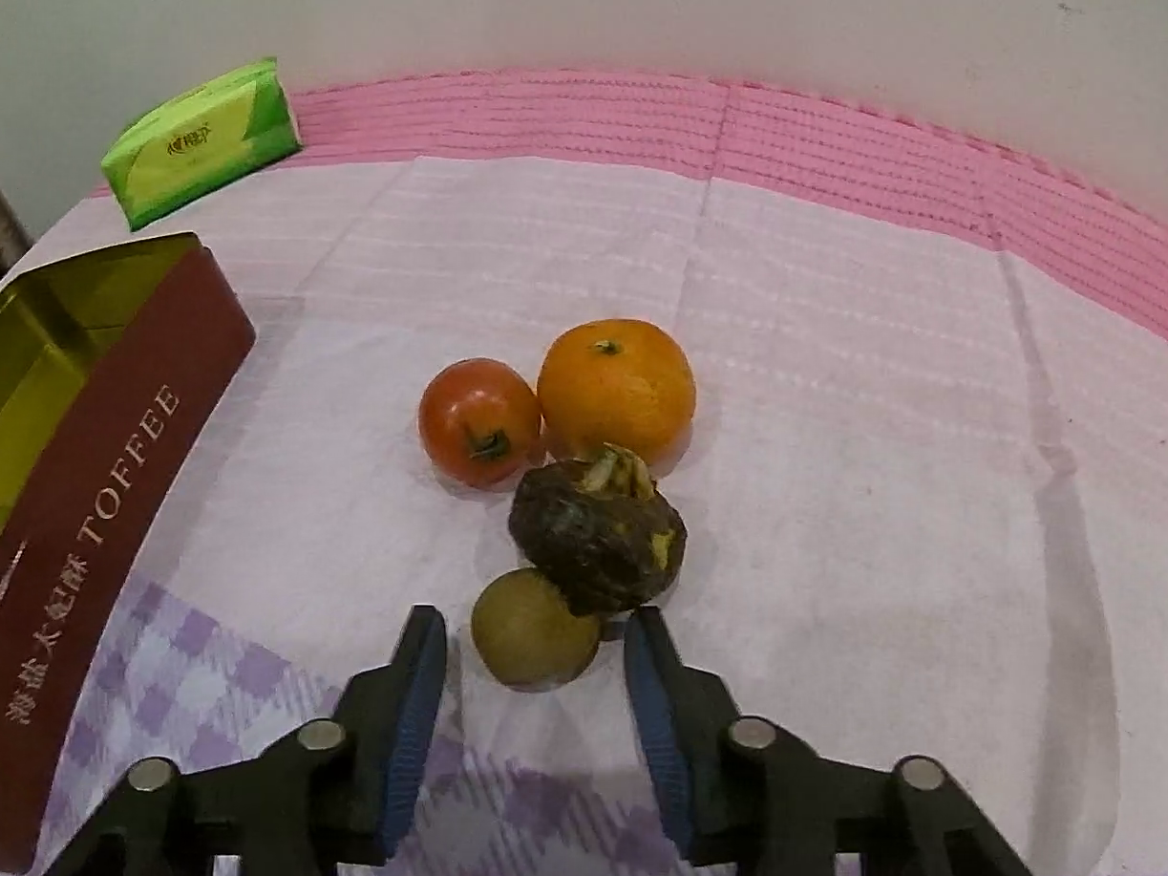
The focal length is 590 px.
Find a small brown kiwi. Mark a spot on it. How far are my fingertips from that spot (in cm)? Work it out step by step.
Where the fingertips would meet: pixel (537, 632), depth ~ 12.9 cm
Small brown kiwi: pixel (534, 643), depth ~ 11.4 cm
Forward = object depth - fingertip depth = 11.4 - 12.9 = -1.5 cm
Right of the fingertips ~ -0.1 cm
Down from the fingertips ~ -0.2 cm
Total distance = sqrt(forward**2 + right**2 + down**2) = sqrt((-1.5)**2 + (-0.1)**2 + (-0.2)**2) = 1.5 cm
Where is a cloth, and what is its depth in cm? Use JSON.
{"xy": [985, 475], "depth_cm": 13.7}
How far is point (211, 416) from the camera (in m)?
0.192
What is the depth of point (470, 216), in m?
0.239
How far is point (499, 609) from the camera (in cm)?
11.6
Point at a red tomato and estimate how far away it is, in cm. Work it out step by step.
Position in the image: (480, 419)
Edges: (428, 452), (530, 388)
Span in the image = sqrt((530 - 428)**2 + (452 - 388)**2) = 120 px
Real span ~ 3.0 cm
Distance from the camera = focal length * real span / span in the image = 590 * 3.0 / 120 = 14.8 cm
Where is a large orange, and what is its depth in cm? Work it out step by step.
Position in the image: (613, 380)
Edges: (538, 380), (696, 397)
Span in the image = sqrt((696 - 538)**2 + (397 - 380)**2) = 159 px
Real span ~ 4.0 cm
Distance from the camera = focal length * real span / span in the image = 590 * 4.0 / 159 = 14.8 cm
